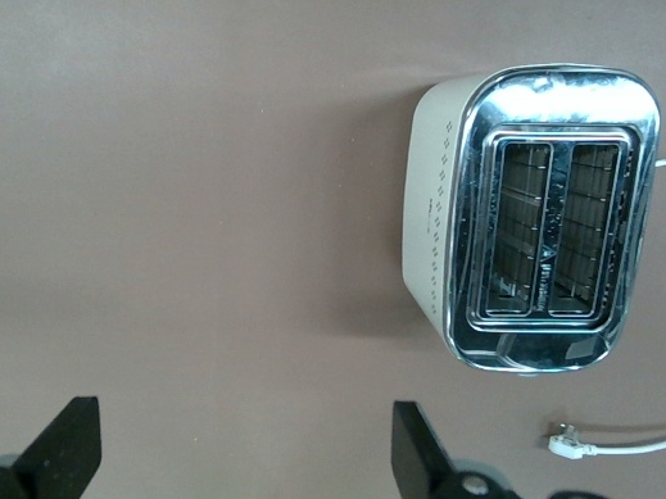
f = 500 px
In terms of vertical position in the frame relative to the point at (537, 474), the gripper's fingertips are further up.
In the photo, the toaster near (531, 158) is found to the right of the gripper.
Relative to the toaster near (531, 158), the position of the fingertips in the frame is lower.
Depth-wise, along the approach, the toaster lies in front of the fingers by 24.2 cm.
